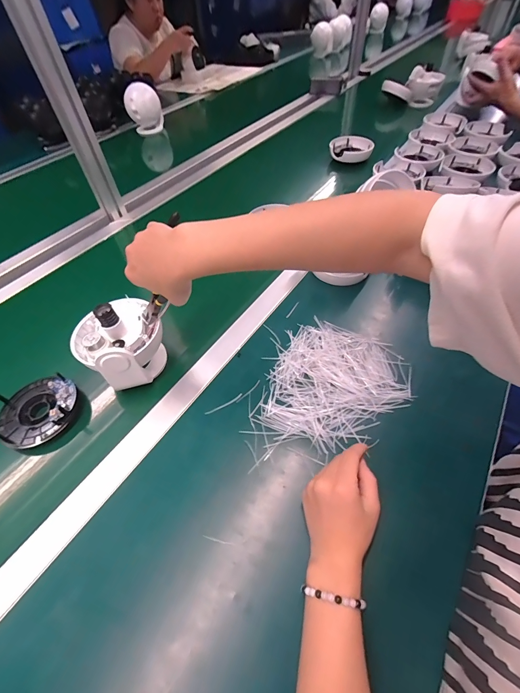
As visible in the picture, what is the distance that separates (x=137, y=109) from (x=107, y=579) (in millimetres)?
1298

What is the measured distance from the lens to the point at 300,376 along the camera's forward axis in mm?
433

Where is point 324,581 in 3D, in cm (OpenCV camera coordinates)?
(5.6, 20.2, 26.3)

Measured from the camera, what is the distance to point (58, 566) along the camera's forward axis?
308 mm

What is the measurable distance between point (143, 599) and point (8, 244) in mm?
1217

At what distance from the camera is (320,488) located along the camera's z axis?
0.949ft

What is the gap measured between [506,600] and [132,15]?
7.727ft

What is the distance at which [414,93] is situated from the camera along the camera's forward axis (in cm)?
119.3

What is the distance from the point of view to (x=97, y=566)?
12.05 inches

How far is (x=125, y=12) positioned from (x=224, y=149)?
1.296 m

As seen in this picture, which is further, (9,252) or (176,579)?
(9,252)

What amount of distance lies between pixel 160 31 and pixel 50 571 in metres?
2.312

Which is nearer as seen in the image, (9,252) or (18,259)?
(18,259)

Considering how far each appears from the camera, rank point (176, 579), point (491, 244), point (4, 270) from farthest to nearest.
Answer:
1. point (4, 270)
2. point (176, 579)
3. point (491, 244)

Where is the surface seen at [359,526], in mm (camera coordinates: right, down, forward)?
(91, 165, 282)

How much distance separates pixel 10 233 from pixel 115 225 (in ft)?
1.967

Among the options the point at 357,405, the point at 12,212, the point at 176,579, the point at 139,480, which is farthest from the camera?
the point at 12,212

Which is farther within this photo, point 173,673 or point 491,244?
point 173,673

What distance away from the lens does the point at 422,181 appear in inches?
28.43

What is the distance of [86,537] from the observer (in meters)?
0.318

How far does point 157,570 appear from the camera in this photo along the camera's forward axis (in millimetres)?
304

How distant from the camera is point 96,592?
0.296 meters

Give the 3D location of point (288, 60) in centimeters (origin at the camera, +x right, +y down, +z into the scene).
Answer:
(15.9, -160.7, 172.4)
